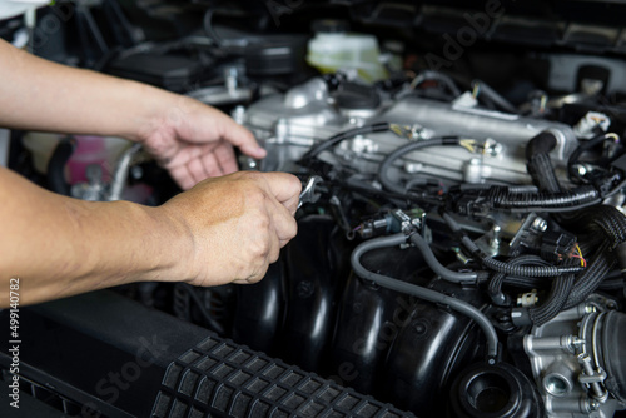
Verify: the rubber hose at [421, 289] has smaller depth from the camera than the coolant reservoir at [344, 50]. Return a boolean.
true
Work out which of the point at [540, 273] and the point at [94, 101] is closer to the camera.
the point at [540, 273]
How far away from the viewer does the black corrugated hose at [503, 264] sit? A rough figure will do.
1.00 m
